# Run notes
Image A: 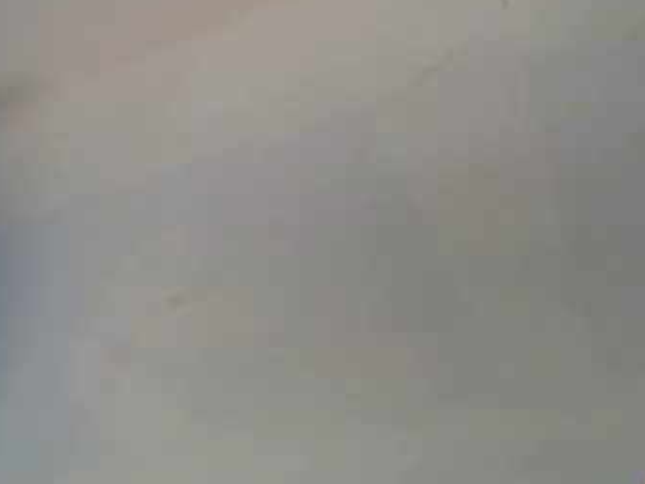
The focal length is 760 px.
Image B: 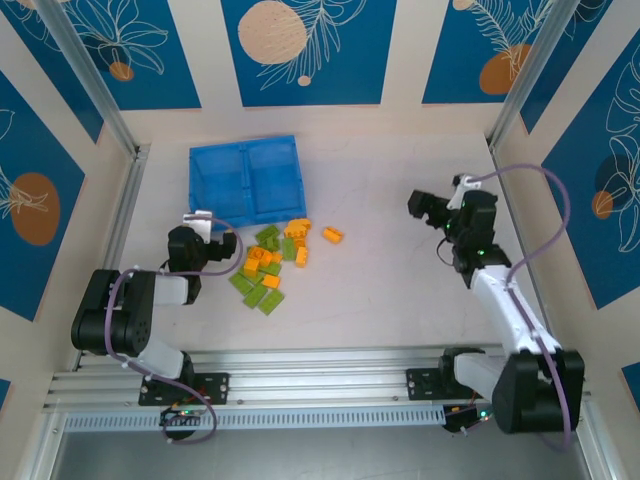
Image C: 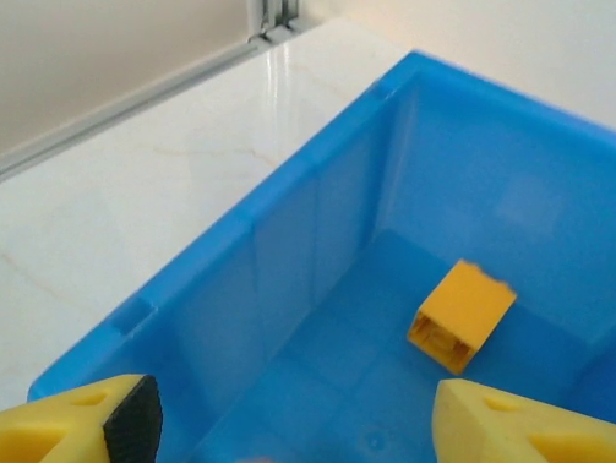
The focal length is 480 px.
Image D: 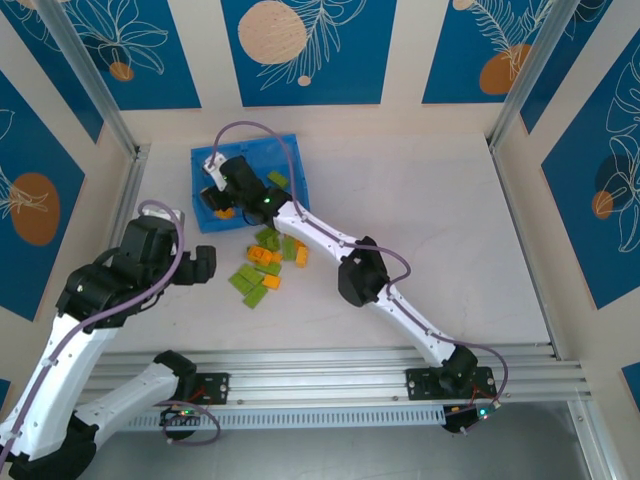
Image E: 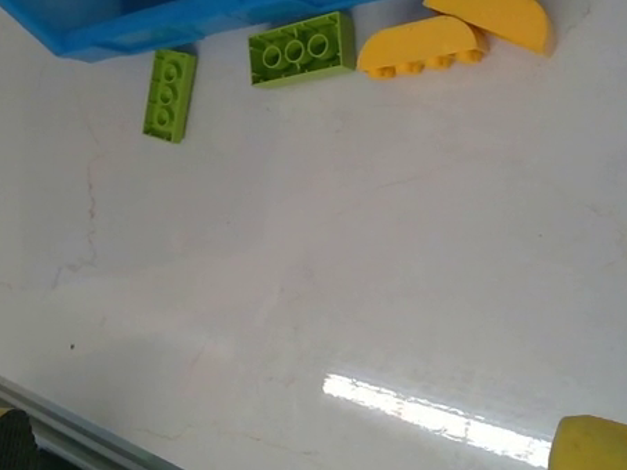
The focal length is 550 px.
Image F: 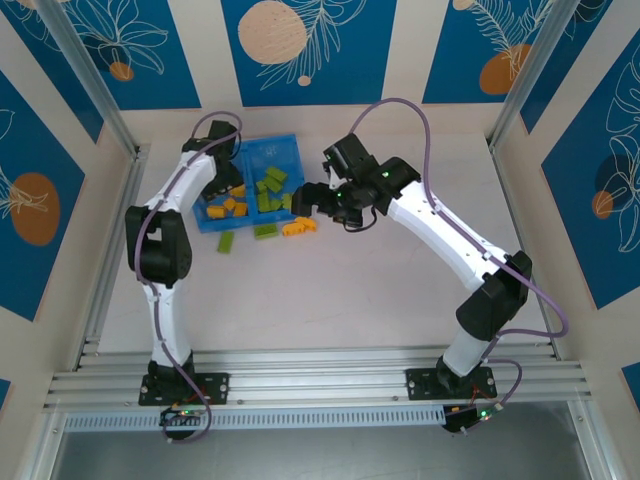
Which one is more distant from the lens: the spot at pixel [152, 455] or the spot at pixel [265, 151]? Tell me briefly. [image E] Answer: The spot at pixel [152, 455] is the more distant one.
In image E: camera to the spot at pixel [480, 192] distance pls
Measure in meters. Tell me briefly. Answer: Approximately 0.31 metres.
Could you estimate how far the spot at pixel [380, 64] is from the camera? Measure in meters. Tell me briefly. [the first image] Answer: It's 0.44 metres away.
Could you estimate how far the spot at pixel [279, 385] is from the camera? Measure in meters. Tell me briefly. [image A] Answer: Maybe 0.35 metres.
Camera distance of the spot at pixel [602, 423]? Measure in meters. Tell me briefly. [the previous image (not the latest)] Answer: Maybe 0.09 metres.
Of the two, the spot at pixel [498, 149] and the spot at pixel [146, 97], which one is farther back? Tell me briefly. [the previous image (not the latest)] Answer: The spot at pixel [146, 97].
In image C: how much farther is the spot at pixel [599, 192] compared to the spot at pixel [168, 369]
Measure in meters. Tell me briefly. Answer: Something like 0.04 metres.
